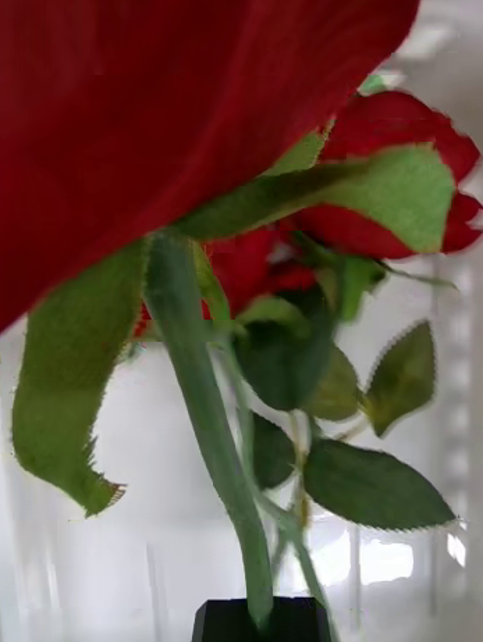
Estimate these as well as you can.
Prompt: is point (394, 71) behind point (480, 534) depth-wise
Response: no

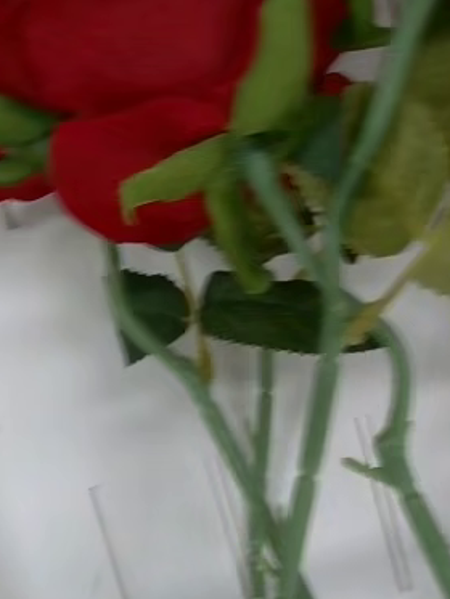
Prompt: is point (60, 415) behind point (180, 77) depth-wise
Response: yes

